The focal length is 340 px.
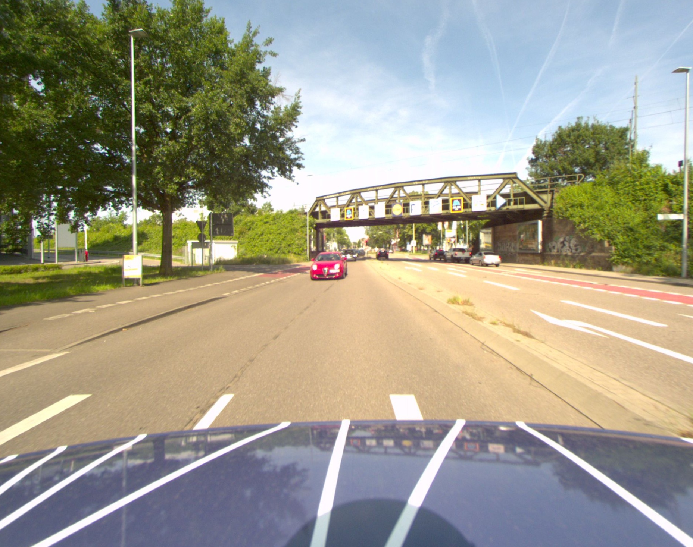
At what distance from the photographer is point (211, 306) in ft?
35.1

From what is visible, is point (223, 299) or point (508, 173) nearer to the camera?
point (223, 299)

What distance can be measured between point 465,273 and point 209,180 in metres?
16.5

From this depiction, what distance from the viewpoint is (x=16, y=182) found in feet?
40.2

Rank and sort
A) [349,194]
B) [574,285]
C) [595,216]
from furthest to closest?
[349,194], [595,216], [574,285]

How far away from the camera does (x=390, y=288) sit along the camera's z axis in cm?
1329

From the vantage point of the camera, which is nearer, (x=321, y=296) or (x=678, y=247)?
(x=321, y=296)

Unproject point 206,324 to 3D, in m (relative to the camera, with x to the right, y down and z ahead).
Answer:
(-3.33, 1.18, 8.13)

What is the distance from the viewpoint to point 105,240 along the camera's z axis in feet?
240

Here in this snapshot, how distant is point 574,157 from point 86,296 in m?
46.4

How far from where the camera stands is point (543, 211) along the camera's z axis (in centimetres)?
3163

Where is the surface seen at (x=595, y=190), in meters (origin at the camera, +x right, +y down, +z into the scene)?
(19.13, -6.41, 25.78)

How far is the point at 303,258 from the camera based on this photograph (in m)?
37.2

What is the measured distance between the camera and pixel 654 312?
874cm

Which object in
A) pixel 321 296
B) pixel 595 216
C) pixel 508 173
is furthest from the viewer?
pixel 508 173

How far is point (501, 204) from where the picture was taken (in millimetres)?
30979

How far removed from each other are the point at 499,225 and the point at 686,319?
31880mm

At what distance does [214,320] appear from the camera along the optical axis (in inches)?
333

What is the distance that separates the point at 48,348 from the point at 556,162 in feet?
160

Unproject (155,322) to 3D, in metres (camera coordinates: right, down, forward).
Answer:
(-4.55, 1.15, 8.18)

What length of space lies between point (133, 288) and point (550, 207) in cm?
3091

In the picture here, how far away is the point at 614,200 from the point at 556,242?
4755mm

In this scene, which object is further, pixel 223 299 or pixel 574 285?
pixel 574 285
